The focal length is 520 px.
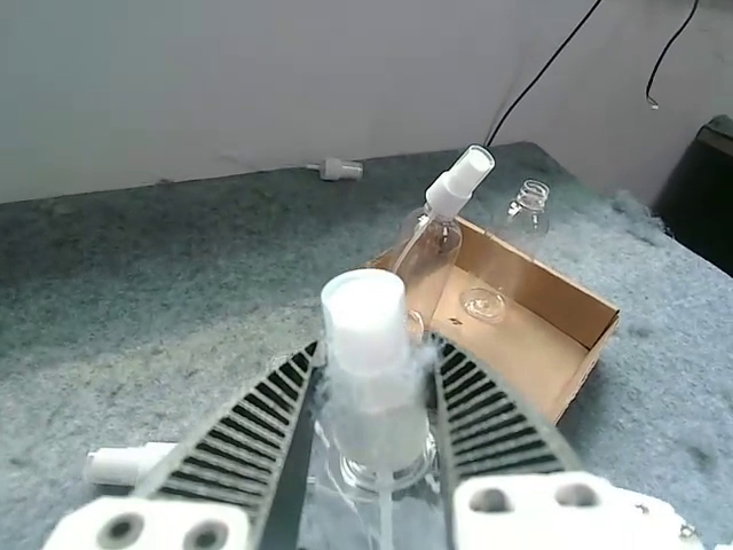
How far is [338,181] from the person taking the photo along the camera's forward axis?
1.718 ft

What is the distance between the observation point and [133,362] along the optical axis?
30.8 cm

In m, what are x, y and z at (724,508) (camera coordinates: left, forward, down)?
(-0.222, 0.320, 0.147)

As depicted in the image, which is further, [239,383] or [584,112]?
[584,112]

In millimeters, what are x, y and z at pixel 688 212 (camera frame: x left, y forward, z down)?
(-689, 1113, -129)

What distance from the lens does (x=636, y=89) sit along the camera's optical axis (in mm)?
798

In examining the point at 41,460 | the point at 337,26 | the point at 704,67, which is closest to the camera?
the point at 41,460

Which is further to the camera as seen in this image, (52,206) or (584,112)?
(584,112)

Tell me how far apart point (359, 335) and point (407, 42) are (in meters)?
0.46

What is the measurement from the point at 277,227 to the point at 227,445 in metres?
0.36

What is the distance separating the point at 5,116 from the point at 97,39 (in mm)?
83

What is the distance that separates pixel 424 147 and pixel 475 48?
0.392 feet

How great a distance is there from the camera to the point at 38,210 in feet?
1.28

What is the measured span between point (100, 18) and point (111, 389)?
0.814 feet

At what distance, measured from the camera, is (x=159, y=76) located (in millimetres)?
399

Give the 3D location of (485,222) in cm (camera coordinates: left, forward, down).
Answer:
(-12.0, 52.9, -5.1)

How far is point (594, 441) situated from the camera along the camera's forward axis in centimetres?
34.0

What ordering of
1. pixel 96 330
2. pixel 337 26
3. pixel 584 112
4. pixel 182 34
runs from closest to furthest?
pixel 96 330 → pixel 182 34 → pixel 337 26 → pixel 584 112

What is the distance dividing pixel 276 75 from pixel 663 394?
40.6 centimetres

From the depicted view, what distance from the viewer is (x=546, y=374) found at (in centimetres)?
37.5

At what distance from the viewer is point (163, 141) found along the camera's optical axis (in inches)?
17.13

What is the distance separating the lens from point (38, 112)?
369 mm

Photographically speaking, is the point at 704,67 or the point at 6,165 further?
the point at 704,67
